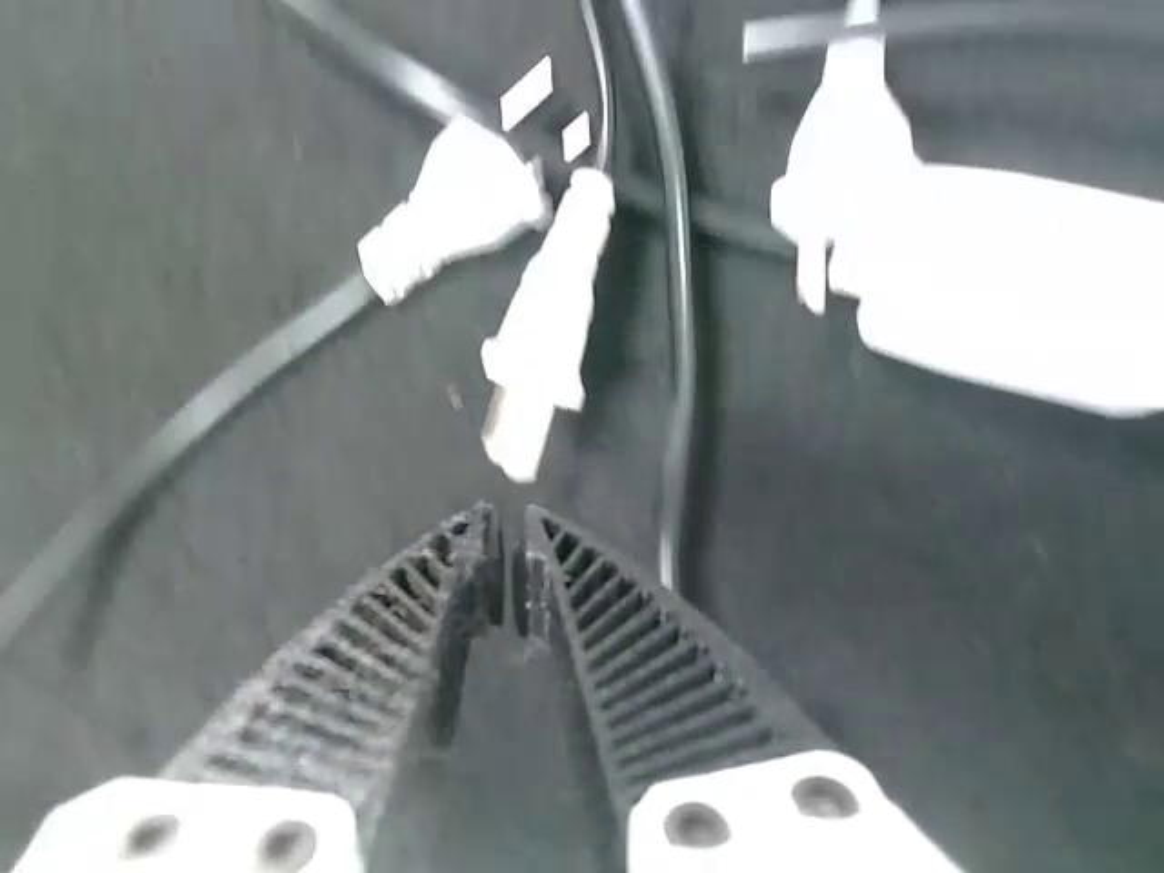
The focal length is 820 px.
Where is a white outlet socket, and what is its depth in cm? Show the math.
Position in the image: (1019, 273)
Opposite edges: (985, 386), (1031, 177)
Apparent size = sqrt((1031 - 985)**2 + (386 - 177)**2) = 214 px
True size ~ 3.5 cm
Distance from the camera = focal length * true size / apparent size = 820 * 3.5 / 214 = 13.4 cm
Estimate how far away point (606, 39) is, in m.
0.166
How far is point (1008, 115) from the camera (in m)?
0.150
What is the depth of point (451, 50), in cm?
17.3
